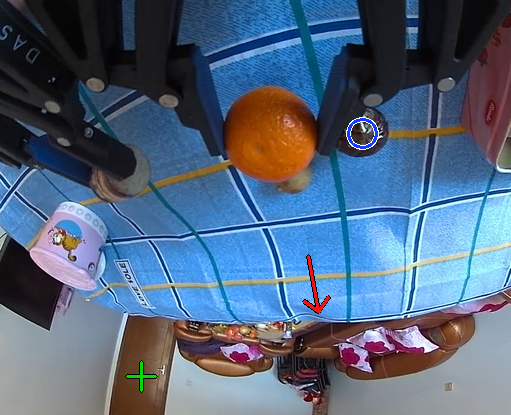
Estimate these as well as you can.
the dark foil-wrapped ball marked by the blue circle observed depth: 12.6 cm
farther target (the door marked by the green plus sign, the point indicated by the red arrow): the door marked by the green plus sign
